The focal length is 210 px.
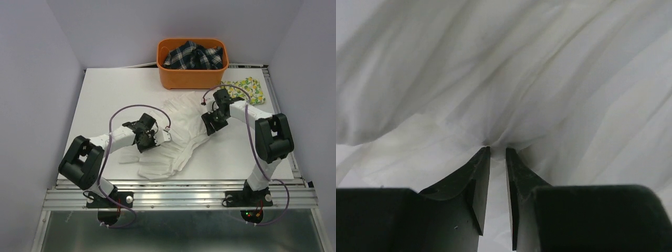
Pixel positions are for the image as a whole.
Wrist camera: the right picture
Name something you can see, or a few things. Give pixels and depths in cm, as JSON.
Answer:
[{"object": "white cloth", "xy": [508, 79], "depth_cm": 12.1}]

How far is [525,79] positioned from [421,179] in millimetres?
115

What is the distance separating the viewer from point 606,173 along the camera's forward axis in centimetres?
15.2

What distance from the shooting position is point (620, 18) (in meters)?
0.10

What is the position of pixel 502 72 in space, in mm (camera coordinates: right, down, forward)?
(-2, -33, 120)

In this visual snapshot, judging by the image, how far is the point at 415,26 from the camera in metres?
0.11

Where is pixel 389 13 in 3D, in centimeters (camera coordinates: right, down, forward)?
(-6.3, -6.3, 11.1)

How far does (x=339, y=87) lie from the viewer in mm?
131

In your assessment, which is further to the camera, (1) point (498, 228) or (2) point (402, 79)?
(1) point (498, 228)

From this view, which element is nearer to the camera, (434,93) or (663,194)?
(434,93)

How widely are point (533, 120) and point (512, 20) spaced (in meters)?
0.06

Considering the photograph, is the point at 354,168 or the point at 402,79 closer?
the point at 402,79

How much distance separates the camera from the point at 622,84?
0.380ft

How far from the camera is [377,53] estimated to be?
0.407 ft

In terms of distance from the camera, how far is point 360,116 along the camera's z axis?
141mm

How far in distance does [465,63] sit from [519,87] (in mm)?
35

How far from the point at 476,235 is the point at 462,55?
3.67 inches

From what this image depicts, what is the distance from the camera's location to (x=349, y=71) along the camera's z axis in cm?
12.6
